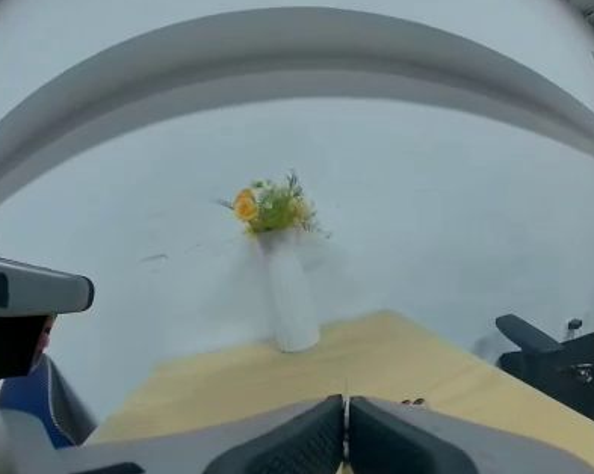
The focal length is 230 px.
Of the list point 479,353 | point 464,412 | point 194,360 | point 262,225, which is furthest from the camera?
point 479,353

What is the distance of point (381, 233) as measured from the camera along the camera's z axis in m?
0.581

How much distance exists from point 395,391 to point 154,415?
38.4 cm

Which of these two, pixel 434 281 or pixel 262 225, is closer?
pixel 262 225

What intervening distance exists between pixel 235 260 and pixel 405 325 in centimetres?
42.9

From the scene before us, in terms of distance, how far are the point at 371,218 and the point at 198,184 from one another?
443 mm

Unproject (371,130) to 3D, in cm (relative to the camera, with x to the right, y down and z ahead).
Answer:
(19.6, -30.7, 60.9)

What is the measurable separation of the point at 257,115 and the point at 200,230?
1.073 feet

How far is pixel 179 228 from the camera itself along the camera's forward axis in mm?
560

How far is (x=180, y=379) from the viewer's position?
1.316 feet

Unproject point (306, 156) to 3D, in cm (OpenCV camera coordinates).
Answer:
(1.9, -20.8, 59.0)

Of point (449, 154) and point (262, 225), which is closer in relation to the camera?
point (262, 225)

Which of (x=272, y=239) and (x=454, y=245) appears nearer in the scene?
(x=272, y=239)

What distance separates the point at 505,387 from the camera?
0.537 ft

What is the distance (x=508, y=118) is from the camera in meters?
0.659

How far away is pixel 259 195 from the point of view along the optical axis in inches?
16.61

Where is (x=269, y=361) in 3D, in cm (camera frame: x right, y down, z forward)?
(-6.1, 24.1, 41.0)

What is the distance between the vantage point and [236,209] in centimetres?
41.1

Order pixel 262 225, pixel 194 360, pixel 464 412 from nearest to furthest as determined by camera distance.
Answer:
pixel 464 412 → pixel 262 225 → pixel 194 360

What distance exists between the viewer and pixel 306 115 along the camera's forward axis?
602 mm

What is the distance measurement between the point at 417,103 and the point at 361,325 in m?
0.695

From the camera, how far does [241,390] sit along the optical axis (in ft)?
1.066

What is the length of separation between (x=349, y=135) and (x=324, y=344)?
21.17 inches
